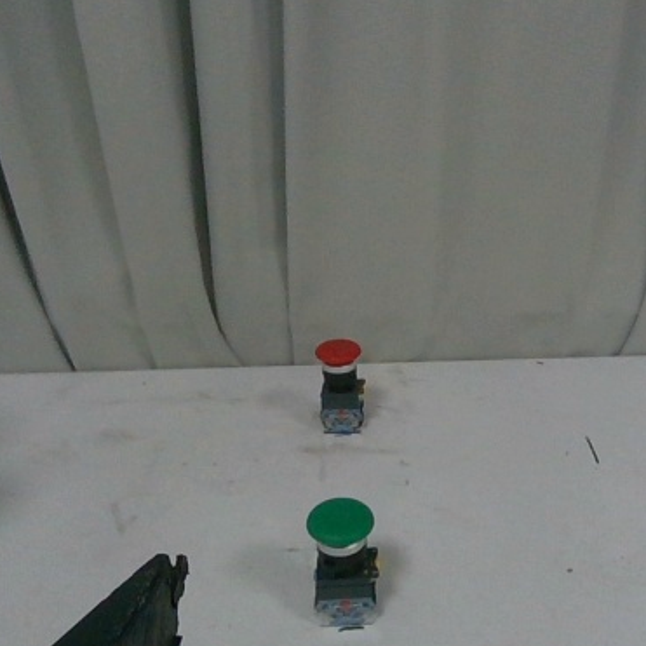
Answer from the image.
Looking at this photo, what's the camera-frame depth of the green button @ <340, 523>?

15.6 in

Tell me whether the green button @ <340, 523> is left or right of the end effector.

left

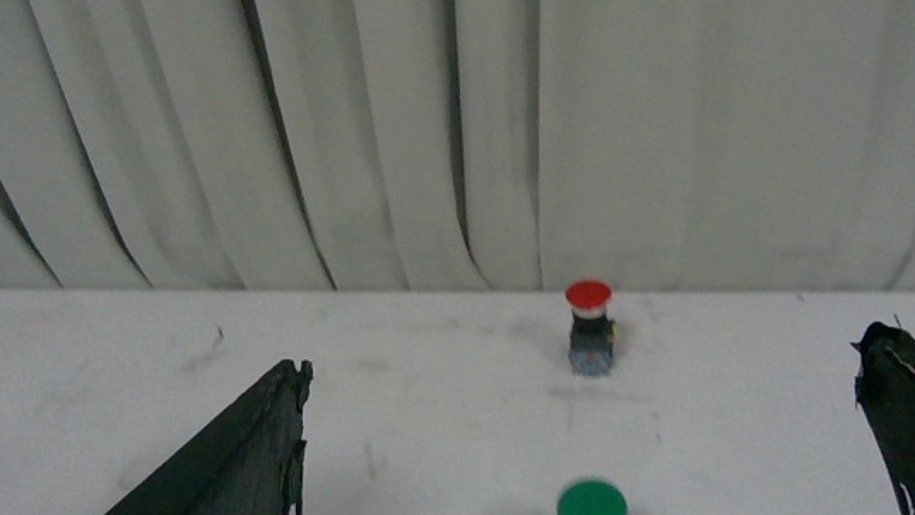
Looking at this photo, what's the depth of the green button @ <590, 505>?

14.7 in

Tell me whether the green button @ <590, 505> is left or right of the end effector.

right

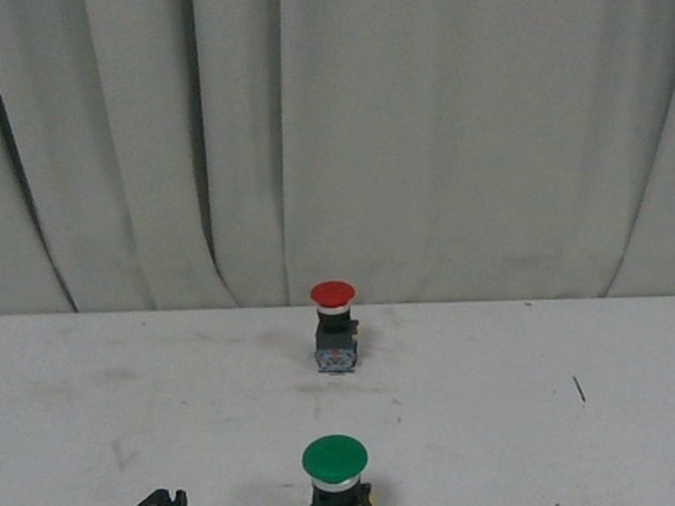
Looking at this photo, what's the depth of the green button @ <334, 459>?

15.6 in

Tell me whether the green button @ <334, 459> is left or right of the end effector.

left

